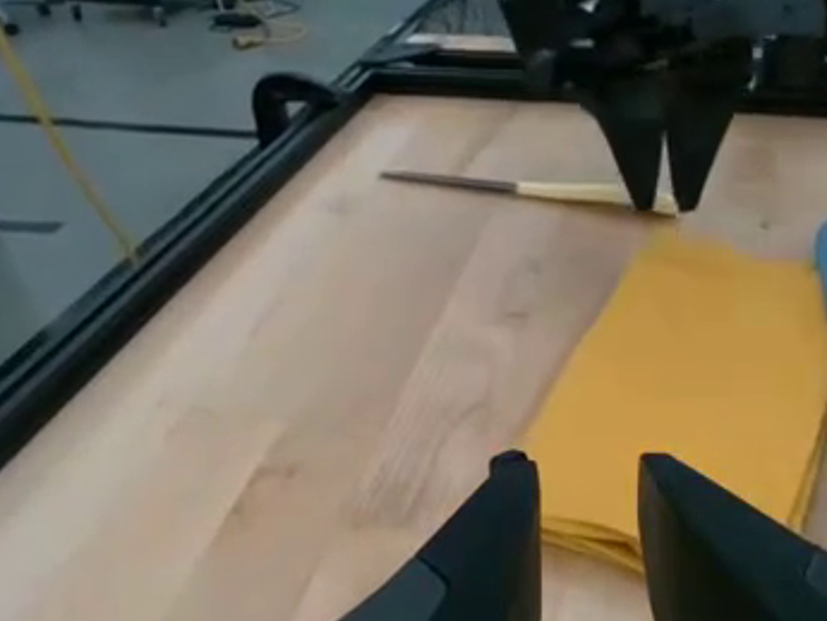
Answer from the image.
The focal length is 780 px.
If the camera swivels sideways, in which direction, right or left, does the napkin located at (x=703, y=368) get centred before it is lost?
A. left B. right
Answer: B
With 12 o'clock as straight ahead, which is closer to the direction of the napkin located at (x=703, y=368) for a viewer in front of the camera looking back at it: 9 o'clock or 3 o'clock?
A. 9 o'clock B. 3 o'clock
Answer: A
